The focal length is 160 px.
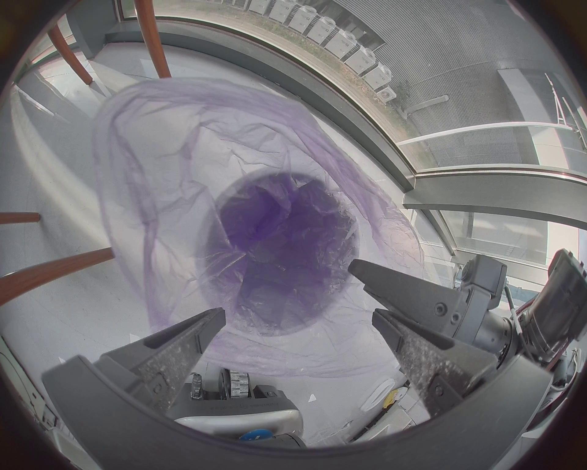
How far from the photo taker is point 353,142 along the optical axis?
51.2 cm

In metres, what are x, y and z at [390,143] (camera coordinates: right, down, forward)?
(0.391, -0.366, 0.523)

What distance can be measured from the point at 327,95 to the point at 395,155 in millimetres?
373

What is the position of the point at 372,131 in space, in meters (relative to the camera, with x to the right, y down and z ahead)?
(0.291, -0.379, 0.479)

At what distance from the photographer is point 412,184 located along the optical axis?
61.6 cm

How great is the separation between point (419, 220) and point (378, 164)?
1.645 feet

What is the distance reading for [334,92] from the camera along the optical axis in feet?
1.26

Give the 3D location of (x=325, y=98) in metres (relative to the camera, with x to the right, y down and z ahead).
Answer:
(0.096, -0.410, 0.384)

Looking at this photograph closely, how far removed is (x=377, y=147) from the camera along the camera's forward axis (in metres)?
0.51

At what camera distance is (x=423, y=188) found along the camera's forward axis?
0.58 metres

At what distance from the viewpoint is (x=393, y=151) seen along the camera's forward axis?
538mm

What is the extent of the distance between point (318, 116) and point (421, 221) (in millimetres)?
855

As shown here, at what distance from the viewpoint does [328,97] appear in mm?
385

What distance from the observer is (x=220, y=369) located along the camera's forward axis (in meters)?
0.40

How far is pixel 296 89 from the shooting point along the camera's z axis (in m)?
0.36

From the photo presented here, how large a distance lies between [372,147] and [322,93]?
0.904 ft
